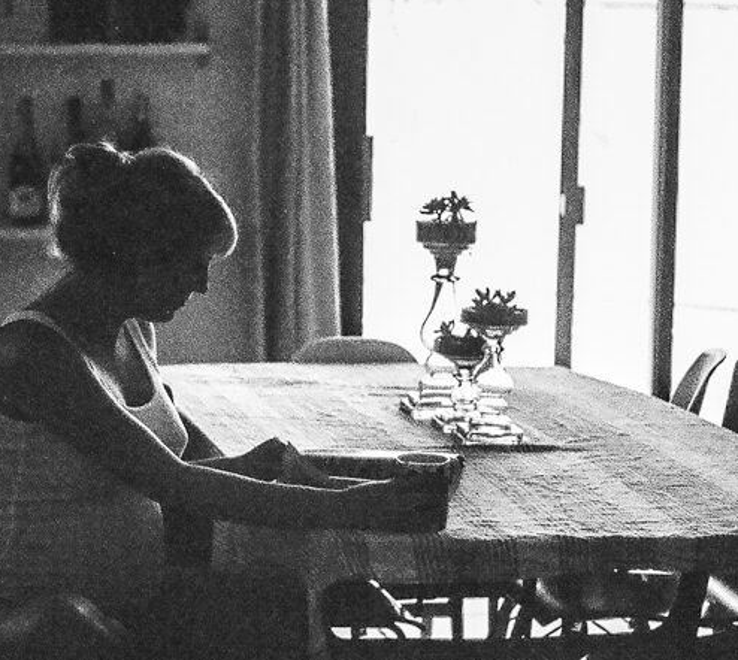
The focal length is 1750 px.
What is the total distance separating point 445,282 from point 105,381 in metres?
1.07

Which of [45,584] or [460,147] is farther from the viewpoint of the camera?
[460,147]

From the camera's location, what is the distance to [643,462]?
2991 millimetres

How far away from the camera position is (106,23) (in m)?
4.92

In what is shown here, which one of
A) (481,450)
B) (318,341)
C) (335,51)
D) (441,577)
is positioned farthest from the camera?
(335,51)

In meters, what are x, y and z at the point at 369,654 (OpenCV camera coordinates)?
(0.00, 0.49, 2.63)

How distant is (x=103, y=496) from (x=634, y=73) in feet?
10.6

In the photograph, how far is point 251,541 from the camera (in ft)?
8.30

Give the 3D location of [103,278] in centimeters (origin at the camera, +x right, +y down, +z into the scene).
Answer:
(-39, -8, 254)

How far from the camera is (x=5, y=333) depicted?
241cm

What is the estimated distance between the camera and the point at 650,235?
5.39 m

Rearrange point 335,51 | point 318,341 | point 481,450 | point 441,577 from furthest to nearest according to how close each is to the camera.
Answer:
point 335,51 > point 318,341 > point 481,450 > point 441,577

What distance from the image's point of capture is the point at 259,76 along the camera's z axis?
16.2ft

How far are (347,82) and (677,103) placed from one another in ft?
3.30

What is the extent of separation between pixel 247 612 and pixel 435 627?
228cm

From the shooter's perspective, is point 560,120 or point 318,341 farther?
point 560,120

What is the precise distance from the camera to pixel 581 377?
3.97 m

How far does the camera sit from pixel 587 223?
5356mm

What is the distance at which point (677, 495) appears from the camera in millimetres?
2744

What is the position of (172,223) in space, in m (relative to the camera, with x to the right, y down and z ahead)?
(-0.28, -0.15, 2.52)

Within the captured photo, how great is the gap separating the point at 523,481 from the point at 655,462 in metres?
0.29

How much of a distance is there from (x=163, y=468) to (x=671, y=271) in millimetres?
3232

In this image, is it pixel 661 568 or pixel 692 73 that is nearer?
pixel 661 568
